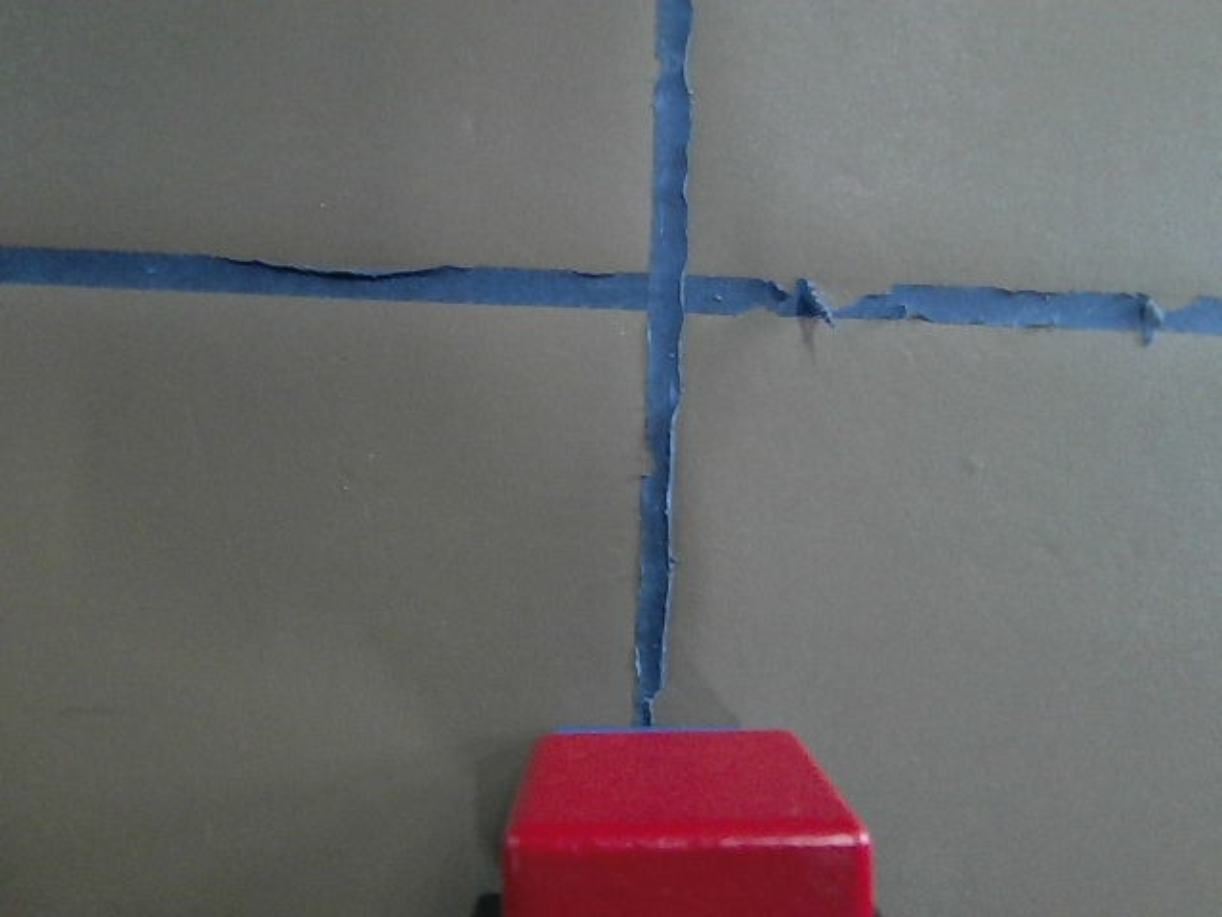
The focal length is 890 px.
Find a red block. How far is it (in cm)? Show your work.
Position in the image: (646, 822)
Edge pixels: (510, 823), (860, 823)
Size in the image = 860 - 510 = 350 px
Actual size: about 6.0 cm
Distance = focal length * actual size / size in the image = 890 * 6.0 / 350 = 15.3 cm
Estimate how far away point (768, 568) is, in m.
0.228
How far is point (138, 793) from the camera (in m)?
0.224
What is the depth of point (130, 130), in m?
0.233
